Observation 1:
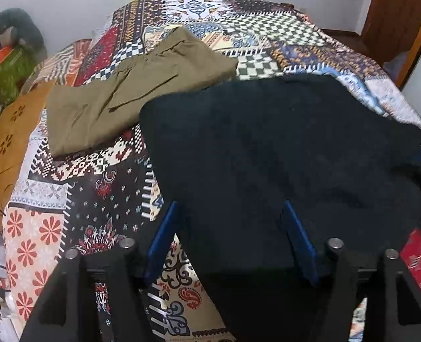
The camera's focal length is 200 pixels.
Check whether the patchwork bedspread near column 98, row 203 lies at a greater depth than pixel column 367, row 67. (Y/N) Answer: N
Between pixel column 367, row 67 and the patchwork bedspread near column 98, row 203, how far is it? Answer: That's roughly 54.9 cm.
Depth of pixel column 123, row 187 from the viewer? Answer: 20.9 cm or so.
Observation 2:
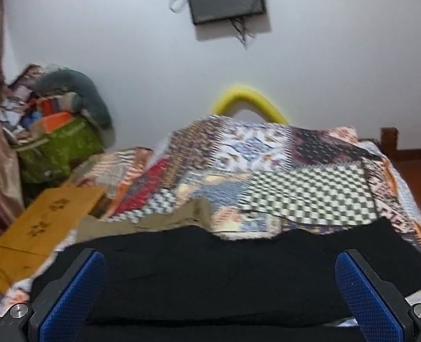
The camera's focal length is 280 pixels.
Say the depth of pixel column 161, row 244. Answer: 42.7 cm from the camera.
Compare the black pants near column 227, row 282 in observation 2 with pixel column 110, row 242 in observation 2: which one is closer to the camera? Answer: The black pants near column 227, row 282 in observation 2, by the look of it.
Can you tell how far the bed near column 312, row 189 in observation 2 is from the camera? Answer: Around 55.3 cm.
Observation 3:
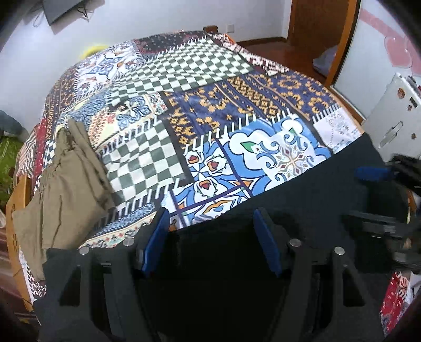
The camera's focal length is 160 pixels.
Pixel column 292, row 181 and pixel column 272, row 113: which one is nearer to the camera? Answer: Pixel column 292, row 181 is the nearer one.
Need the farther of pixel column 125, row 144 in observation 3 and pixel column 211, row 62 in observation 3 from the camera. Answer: Pixel column 211, row 62 in observation 3 sits farther back.
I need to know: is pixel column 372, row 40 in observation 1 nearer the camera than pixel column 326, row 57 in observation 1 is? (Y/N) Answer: N
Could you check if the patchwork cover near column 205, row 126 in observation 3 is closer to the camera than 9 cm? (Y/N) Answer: N
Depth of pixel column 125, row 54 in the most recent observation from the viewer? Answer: 34.1 cm or so.
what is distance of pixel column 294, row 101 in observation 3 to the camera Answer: Around 21.0 cm.
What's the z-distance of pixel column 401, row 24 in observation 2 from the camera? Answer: 111.0 cm from the camera.
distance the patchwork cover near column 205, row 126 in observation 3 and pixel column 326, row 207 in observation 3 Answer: Roughly 16.6 cm in a straight line.
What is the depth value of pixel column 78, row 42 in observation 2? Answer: About 156.2 cm from the camera.
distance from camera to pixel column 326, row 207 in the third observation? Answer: Its depth is about 13.1 cm.
